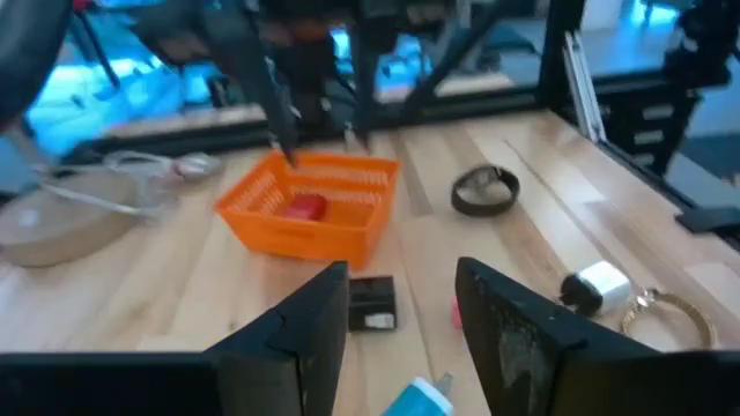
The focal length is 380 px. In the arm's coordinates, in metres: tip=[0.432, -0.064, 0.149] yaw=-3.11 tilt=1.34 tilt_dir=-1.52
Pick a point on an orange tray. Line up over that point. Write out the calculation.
Orange tray: pixel (306, 208)
Where the gripper would land: below the picture
Gap right in the picture ≈ -0.093 m
Gap up in the picture ≈ 0.250 m
Picture right, in the arm's axes = (cos(yaw), sin(yaw)) = (cos(-3.11), sin(-3.11)) = (-1.000, -0.032)
Picture up, in the arm's axes = (-sin(yaw), cos(yaw)) = (0.032, -1.000)
Move = gap right × picture right + gap up × picture up = -0.093 × (-1.000, -0.032) + 0.250 × (0.032, -1.000) = (0.101, -0.247) m
Goal = tip + move = (0.432, -0.064) + (0.101, -0.247) = (0.533, -0.311) m
Length of the move = √(0.101² + (-0.247)²) = 0.267 m
Lined up before the move (within 0.02 m)? 0.267 ≥ 0.02, so no
